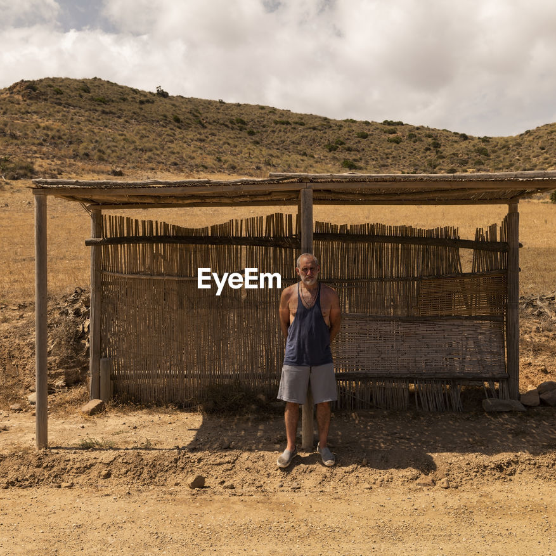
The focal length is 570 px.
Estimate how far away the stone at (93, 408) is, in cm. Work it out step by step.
Edges: (80, 411), (104, 402)
Physical size ≈ 26.1 cm
Size in the image = √((104 − 80)² + (411 − 402)²) = 26 px
Distance from the camera = focal length × physical size ÷ size in the image = 570 × 26.1 ÷ 26 = 572.2 cm
